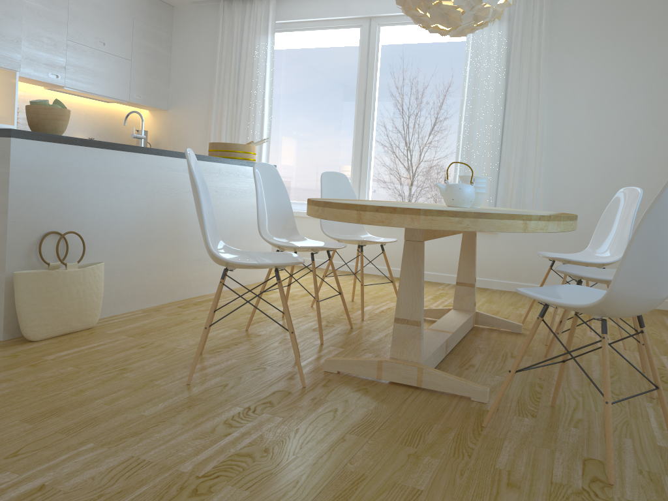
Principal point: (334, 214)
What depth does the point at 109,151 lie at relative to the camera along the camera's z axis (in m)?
3.08

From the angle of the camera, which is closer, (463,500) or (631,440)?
(463,500)

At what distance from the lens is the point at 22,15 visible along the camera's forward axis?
14.9ft

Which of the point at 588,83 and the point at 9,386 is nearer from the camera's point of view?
the point at 9,386

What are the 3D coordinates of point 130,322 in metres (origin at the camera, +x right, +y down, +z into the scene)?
(-1.08, 0.58, 3.07)

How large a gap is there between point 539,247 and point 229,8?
394 cm

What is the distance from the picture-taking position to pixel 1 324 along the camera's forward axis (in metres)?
2.59

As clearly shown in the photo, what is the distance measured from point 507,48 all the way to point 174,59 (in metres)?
3.59

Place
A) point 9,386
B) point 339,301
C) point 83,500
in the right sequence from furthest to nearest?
1. point 339,301
2. point 9,386
3. point 83,500

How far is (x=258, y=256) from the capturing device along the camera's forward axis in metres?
2.53

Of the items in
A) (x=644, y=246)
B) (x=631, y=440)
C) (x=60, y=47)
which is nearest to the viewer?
(x=644, y=246)

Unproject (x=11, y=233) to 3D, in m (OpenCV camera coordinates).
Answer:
(-1.45, 0.09, 2.59)

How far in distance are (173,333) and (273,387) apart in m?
0.90

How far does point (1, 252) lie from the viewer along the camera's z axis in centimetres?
259

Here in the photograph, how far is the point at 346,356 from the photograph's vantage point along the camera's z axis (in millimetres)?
2690

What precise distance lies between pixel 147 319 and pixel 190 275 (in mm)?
688

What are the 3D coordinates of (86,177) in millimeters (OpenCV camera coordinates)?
(-1267, -189, 2955)

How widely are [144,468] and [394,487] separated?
0.66 m

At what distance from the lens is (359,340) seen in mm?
2990

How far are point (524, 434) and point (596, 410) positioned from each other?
0.45 metres

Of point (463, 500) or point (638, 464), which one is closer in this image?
point (463, 500)

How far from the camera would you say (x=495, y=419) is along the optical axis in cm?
203

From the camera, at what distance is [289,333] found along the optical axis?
2262mm
